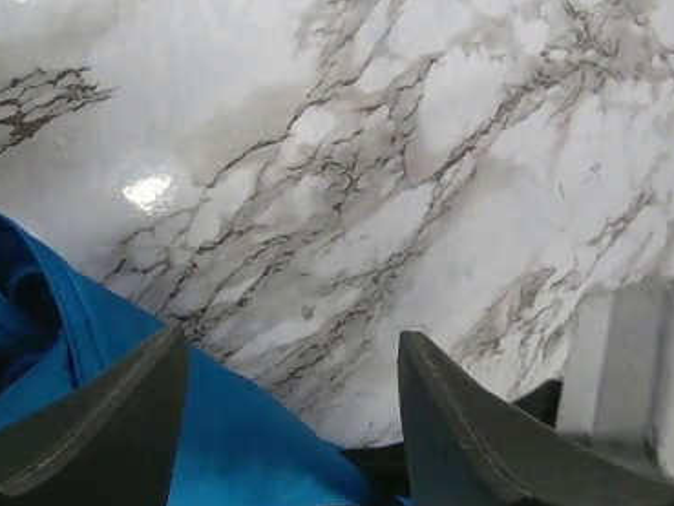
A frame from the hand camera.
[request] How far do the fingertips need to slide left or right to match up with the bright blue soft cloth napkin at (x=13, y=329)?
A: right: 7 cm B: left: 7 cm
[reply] B: left: 7 cm
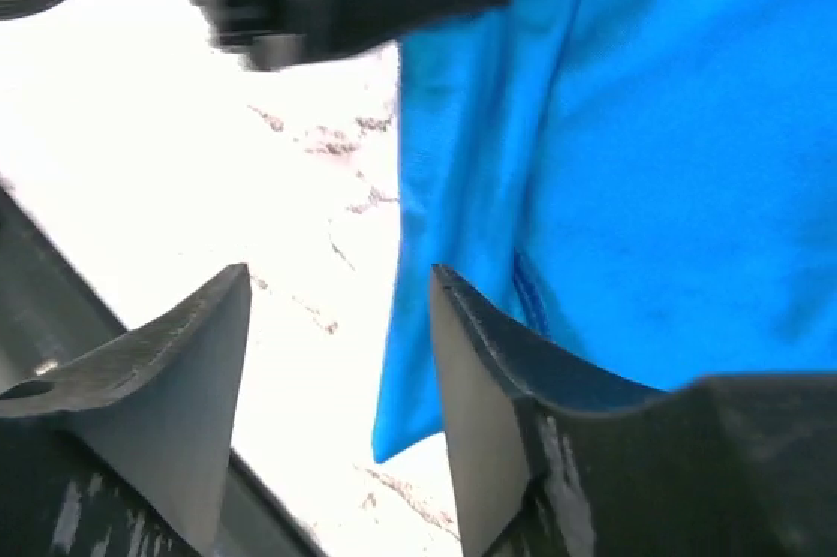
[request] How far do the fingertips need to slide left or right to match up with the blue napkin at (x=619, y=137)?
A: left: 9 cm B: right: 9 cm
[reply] B: right: 9 cm
